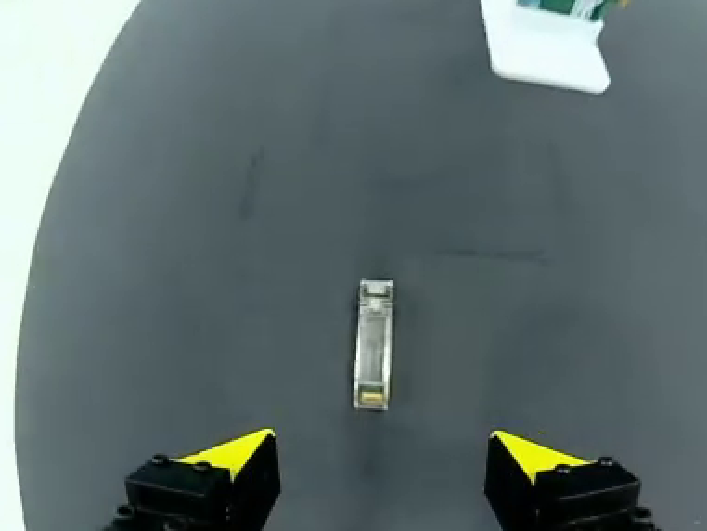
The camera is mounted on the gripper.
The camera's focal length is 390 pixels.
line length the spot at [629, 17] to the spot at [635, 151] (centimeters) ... 16.4
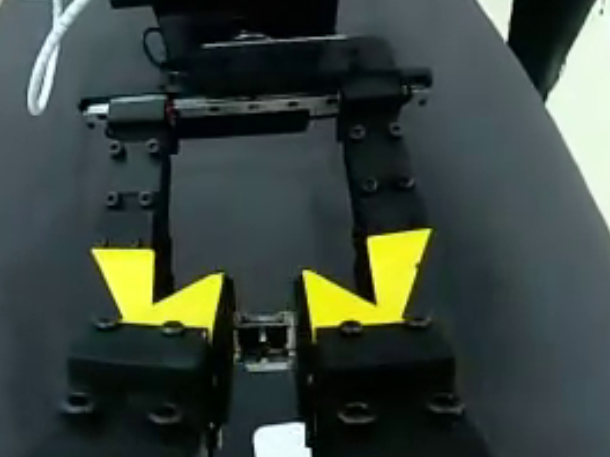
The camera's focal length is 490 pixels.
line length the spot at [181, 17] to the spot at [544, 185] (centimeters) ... 43.5
